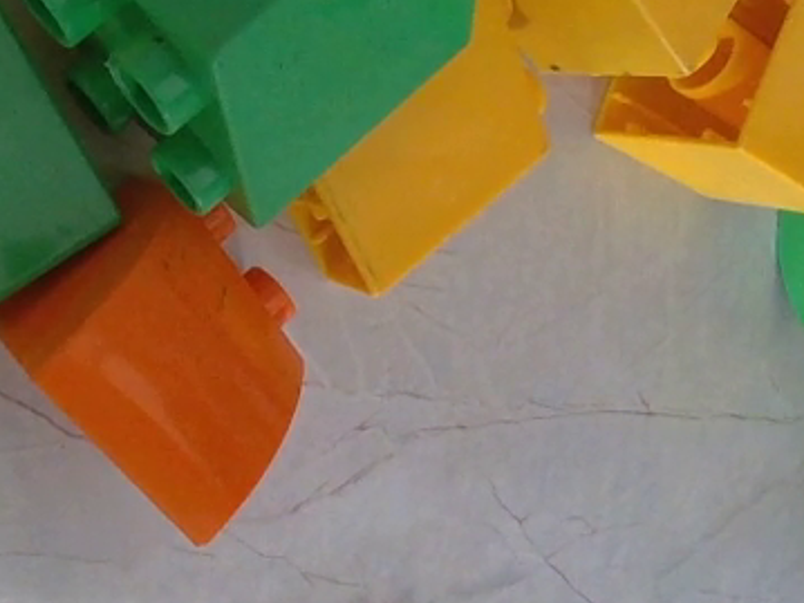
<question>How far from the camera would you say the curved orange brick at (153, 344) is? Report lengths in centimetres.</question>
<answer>9.9cm</answer>
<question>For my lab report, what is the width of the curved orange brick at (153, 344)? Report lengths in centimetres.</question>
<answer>3.4cm</answer>
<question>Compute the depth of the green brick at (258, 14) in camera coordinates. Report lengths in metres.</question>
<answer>0.079m</answer>
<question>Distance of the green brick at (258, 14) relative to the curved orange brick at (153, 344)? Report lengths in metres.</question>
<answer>0.037m</answer>
